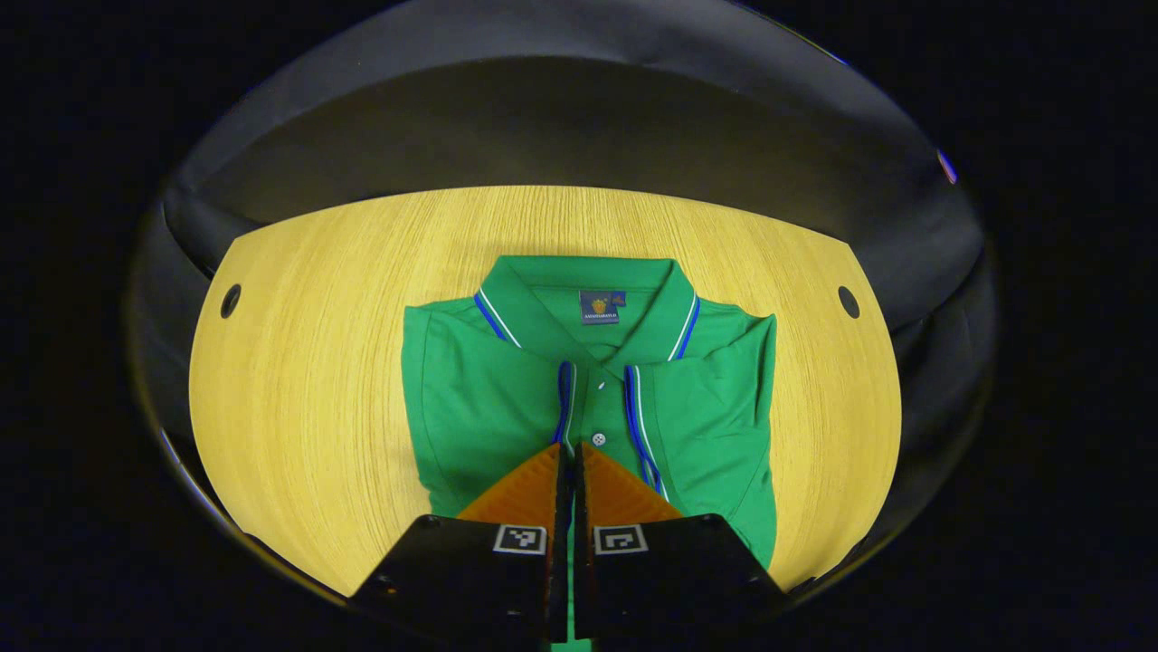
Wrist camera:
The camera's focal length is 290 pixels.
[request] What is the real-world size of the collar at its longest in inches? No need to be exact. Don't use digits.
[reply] Six inches
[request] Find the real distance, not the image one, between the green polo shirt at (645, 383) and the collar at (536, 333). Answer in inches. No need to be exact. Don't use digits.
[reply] Three inches
